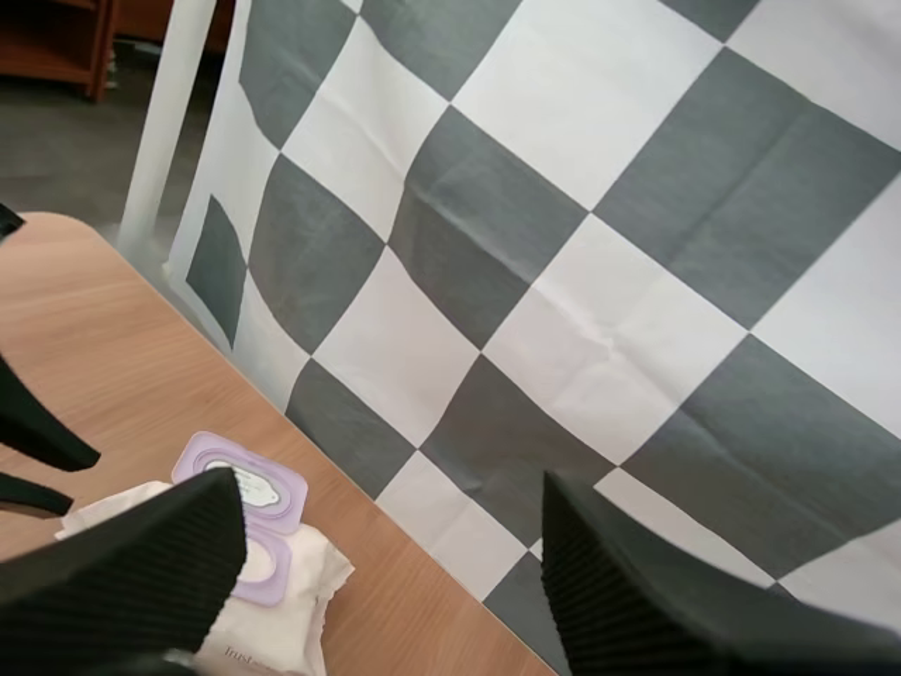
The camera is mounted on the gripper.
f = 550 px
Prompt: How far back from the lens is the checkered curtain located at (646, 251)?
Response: 42.9 cm

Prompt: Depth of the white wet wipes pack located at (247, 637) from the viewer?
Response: 37.2 cm

